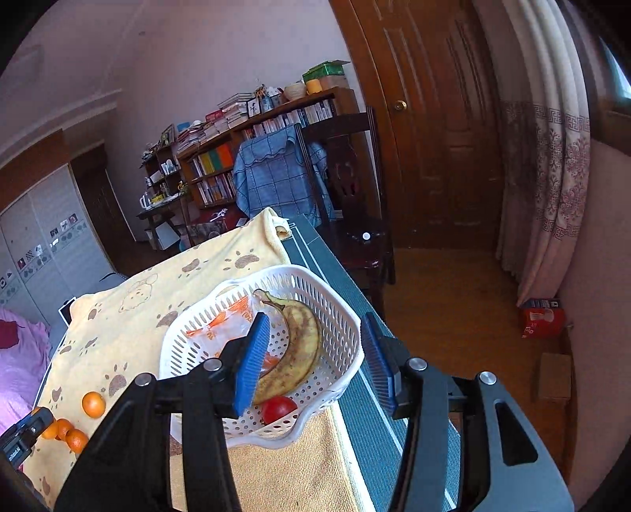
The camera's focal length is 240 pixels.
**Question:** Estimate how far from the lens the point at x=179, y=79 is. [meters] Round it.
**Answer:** The camera is 1.62 m from the point at x=179, y=79.

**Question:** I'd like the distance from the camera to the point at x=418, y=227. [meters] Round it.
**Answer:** Approximately 1.46 m.

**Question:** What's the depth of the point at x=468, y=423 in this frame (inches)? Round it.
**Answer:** About 2 in.

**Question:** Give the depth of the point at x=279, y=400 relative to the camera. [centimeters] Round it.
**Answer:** It's about 17 cm away.

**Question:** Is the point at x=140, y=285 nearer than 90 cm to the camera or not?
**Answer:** Yes.

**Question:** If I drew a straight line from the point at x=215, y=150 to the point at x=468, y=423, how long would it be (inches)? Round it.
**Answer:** Estimated: 83 in.

